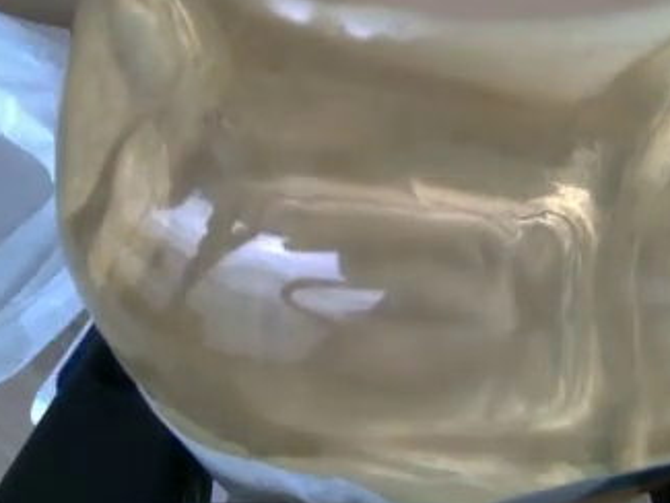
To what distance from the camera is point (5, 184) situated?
43.6 cm

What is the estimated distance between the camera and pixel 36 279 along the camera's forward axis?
14.85 inches

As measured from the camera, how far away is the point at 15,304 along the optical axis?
0.367 m

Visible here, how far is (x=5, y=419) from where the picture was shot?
0.362m

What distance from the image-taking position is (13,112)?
14.75 inches

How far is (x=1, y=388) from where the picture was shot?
37.0cm

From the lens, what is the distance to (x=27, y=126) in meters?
0.369
